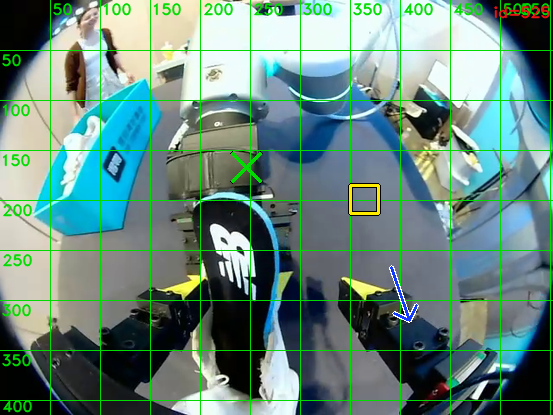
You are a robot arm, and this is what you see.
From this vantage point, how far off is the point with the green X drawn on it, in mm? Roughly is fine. 113
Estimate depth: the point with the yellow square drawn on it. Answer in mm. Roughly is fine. 287
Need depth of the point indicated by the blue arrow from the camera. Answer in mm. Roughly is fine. 51
